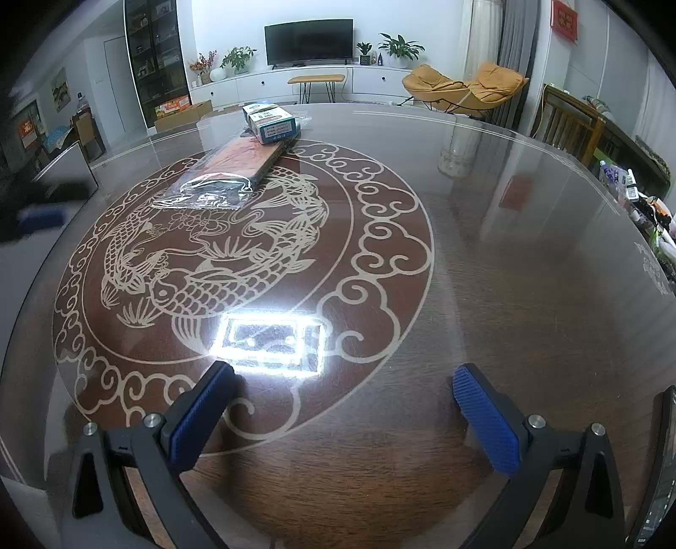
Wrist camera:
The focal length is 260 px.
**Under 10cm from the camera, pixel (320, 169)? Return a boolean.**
false

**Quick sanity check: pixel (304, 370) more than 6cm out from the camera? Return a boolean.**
true

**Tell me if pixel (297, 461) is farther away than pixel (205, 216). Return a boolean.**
false

